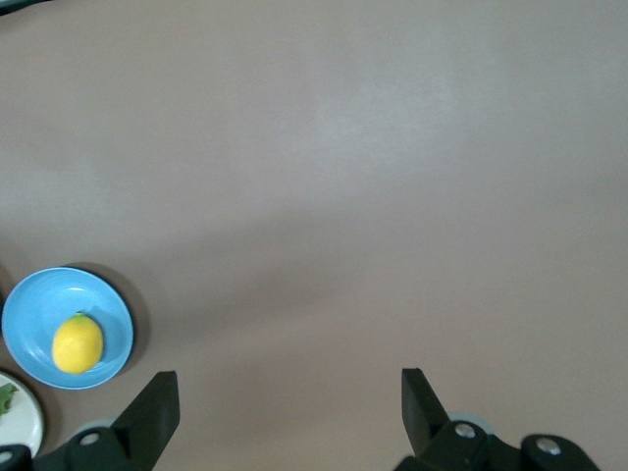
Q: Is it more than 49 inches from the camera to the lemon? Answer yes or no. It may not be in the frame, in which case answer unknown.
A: No
